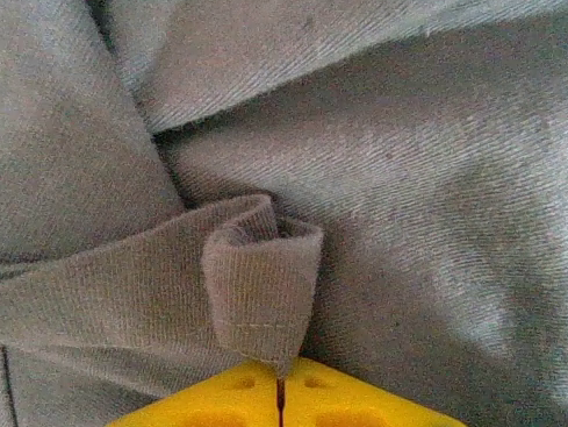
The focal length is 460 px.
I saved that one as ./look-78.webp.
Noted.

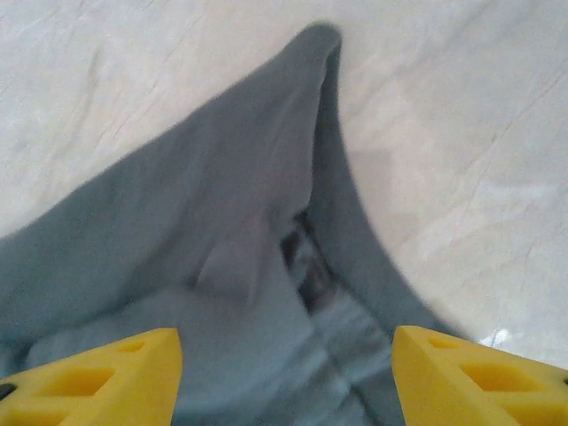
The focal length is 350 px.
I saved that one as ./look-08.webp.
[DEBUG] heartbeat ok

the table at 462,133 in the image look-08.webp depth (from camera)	15.3 cm.
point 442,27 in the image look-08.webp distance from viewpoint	14.9 cm.
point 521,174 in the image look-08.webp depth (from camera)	15.0 cm.
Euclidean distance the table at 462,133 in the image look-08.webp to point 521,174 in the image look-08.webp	3.1 cm.
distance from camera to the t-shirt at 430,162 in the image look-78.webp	7.8 cm.
